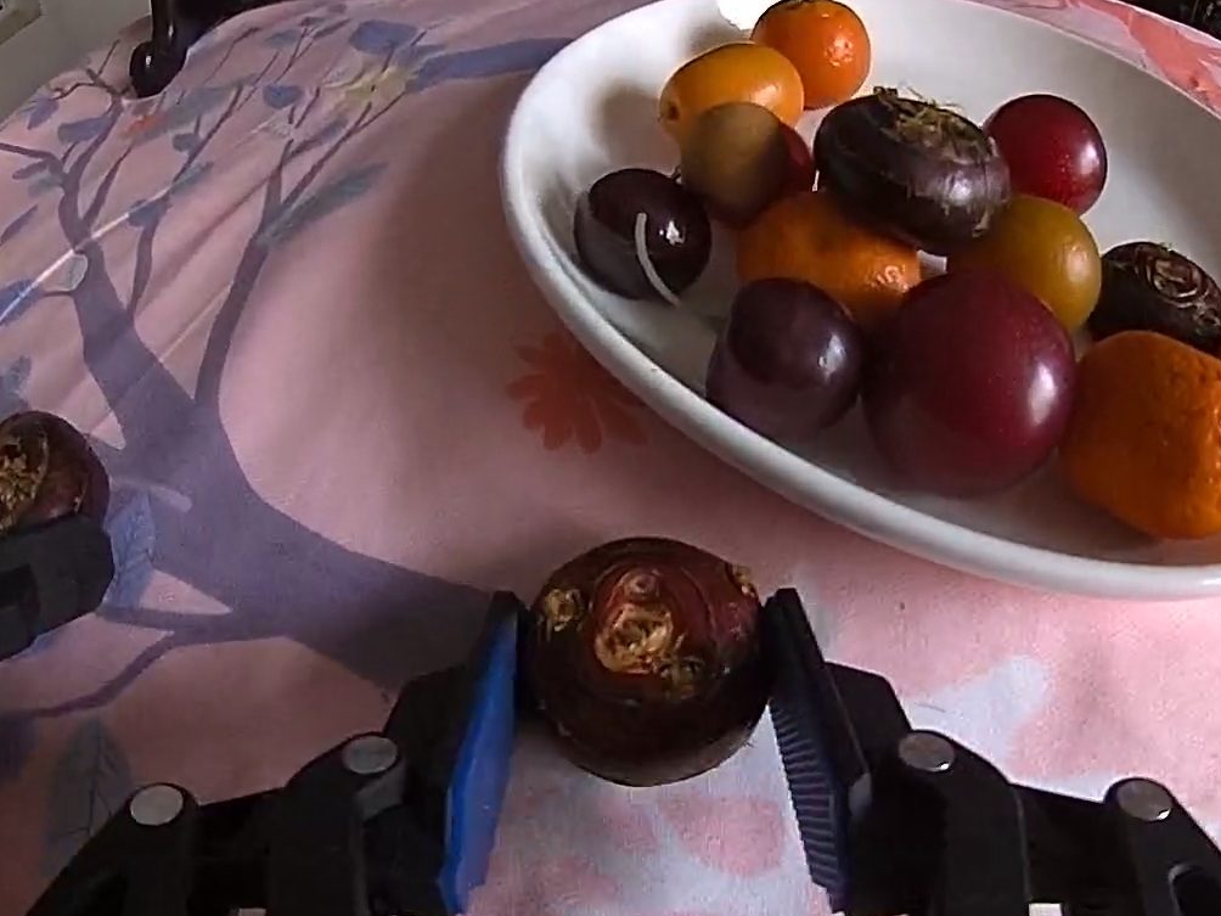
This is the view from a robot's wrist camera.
teleop here, will the chestnut at (645, 674) fit between the pads at 8.3 centimetres open?
A. No
B. Yes
=> B
Which one's nearer, the chestnut at (645, 674) or the small orange fruit at (814, 32)?
A. the chestnut
B. the small orange fruit
=> A
So how far is the smooth orange round fruit at (1171, 444) from the small orange fruit at (814, 32)?
A. 51.4 centimetres
B. 29.2 centimetres
C. 9.5 centimetres
D. 16.6 centimetres
=> D
